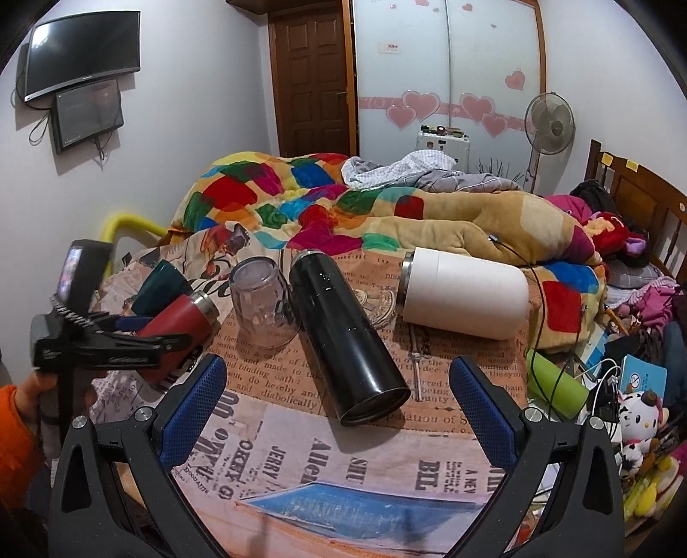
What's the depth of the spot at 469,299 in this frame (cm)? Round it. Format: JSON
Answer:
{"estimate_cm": 23}
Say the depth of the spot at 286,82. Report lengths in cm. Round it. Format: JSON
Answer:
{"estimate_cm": 213}
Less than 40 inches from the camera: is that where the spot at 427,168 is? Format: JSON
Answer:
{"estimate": true}
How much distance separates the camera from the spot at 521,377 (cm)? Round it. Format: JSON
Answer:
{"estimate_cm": 22}
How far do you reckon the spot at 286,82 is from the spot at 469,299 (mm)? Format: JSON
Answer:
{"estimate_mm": 2898}
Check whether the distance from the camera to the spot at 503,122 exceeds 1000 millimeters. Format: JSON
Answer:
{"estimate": true}
